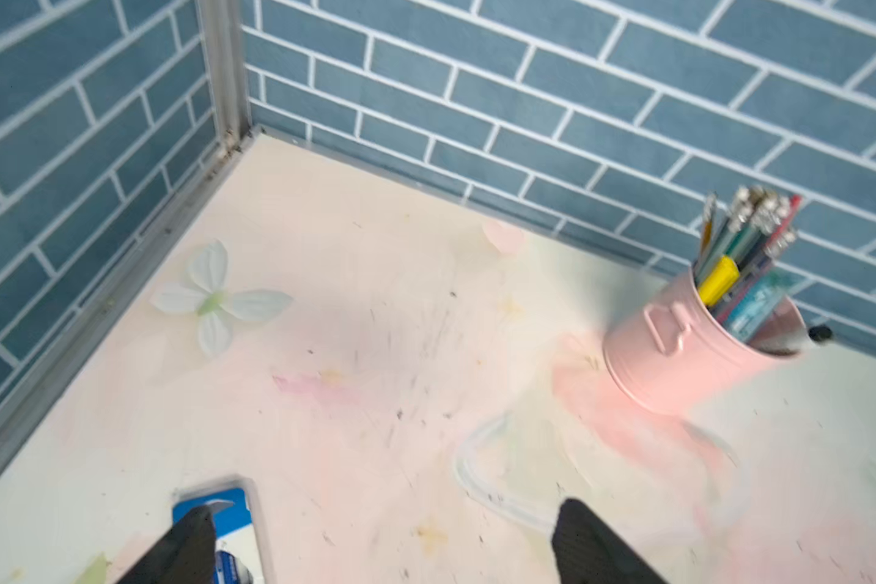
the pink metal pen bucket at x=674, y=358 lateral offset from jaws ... Right: 242 mm
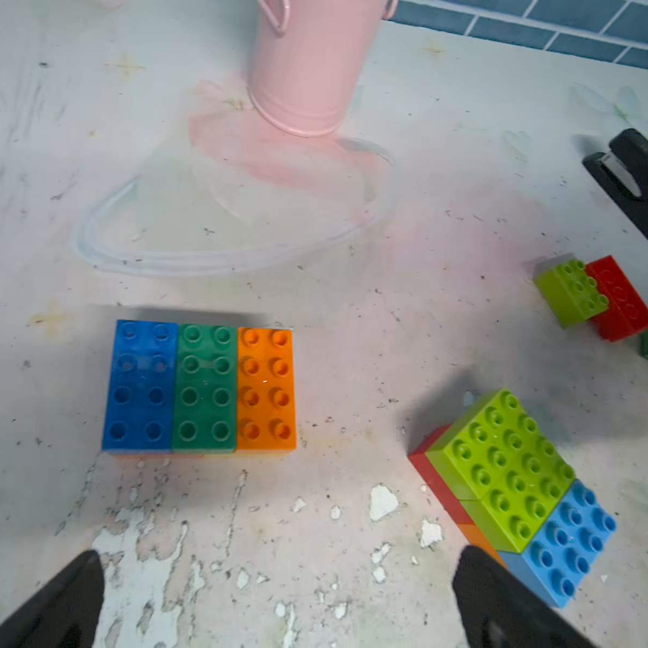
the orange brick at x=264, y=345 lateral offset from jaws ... Left: 9 mm
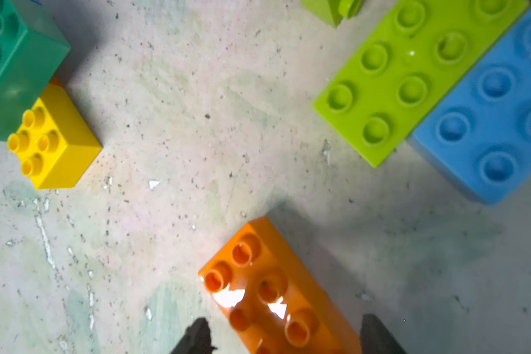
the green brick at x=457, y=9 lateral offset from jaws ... Right: 55 mm
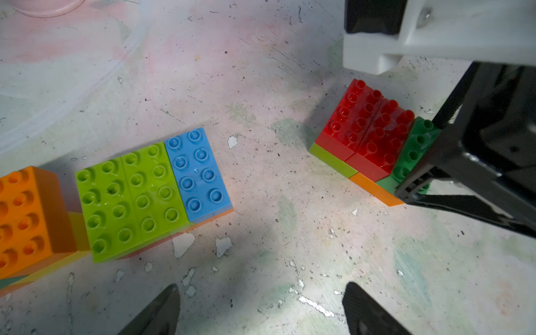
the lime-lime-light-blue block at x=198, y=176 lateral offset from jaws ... Left: 47 mm
